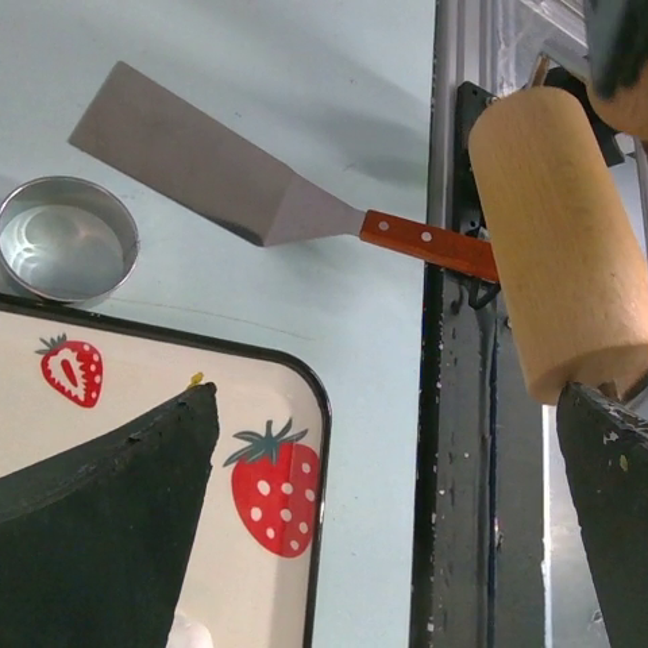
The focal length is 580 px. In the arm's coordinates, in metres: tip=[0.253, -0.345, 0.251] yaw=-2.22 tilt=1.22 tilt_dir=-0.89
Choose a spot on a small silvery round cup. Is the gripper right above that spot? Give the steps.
Small silvery round cup: at (64, 223)
Spot straight below the gripper: (168, 452)
Gap right in the image ≈ -0.072 m
Gap up in the image ≈ 0.129 m
Image right, in the arm's axes = (cos(yaw), sin(yaw)) = (cos(-2.22), sin(-2.22)) = (-0.605, -0.797)
Image up, in the arm's axes = (-sin(yaw), cos(yaw)) = (0.797, -0.605)
Move = gap right · image right + gap up · image up = -0.072 · (-0.605, -0.797) + 0.129 · (0.797, -0.605) = (0.146, -0.021) m
New position = tip + move = (0.253, -0.345) + (0.146, -0.021) = (0.399, -0.366) m
Distance to move = √(0.146² + (-0.021)²) = 0.148 m
Lined up (within 0.02 m)? 0.148 ≥ 0.02, so no
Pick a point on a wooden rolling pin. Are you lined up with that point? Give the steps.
Wooden rolling pin: at (567, 250)
Spot straight below the gripper: (168, 452)
Gap right in the image ≈ 0.038 m
Gap up in the image ≈ 0.038 m
Image right, in the arm's axes = (cos(yaw), sin(yaw)) = (cos(-2.22), sin(-2.22)) = (-0.605, -0.797)
Image up, in the arm's axes = (-sin(yaw), cos(yaw)) = (0.797, -0.605)
Move = gap right · image right + gap up · image up = 0.038 · (-0.605, -0.797) + 0.038 · (0.797, -0.605) = (0.007, -0.053) m
New position = tip + move = (0.253, -0.345) + (0.007, -0.053) = (0.260, -0.398) m
Distance to move = √(0.007² + (-0.053)²) = 0.053 m
Lined up (within 0.02 m)? 0.053 ≥ 0.02, so no
